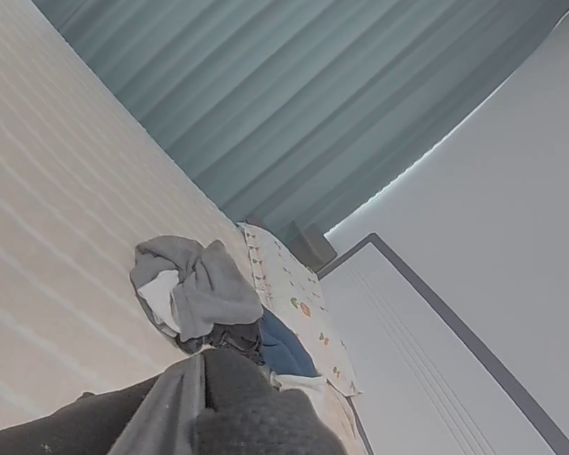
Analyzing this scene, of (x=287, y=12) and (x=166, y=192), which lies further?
(x=287, y=12)

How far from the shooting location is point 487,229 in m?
1.347

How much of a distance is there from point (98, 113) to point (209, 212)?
54.9 cm

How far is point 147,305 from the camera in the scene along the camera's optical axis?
22.42 inches

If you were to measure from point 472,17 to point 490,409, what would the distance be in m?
1.856

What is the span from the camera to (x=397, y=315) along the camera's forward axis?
1308 millimetres

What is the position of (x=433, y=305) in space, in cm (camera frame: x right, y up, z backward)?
(51.0, -26.8, -125.0)

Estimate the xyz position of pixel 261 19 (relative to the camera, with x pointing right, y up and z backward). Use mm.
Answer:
(-80, 956, -1540)

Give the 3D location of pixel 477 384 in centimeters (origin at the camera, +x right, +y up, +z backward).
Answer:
(53.8, -43.3, -95.5)

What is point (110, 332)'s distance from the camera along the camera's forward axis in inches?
17.68

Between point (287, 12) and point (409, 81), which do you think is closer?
point (287, 12)

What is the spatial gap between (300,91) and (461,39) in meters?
0.960

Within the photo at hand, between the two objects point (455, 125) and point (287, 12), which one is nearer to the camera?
point (287, 12)

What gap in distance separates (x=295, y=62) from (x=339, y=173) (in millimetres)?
613

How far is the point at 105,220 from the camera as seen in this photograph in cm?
62.4

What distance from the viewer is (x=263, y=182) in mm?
1871

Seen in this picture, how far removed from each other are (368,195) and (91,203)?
163.8 centimetres

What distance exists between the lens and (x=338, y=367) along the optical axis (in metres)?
1.165

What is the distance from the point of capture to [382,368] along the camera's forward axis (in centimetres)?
118.0

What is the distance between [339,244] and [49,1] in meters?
1.864

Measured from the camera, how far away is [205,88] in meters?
1.616

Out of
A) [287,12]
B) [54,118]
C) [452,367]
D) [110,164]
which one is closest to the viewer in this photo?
[54,118]

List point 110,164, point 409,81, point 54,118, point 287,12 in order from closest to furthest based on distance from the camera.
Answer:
point 54,118, point 110,164, point 287,12, point 409,81
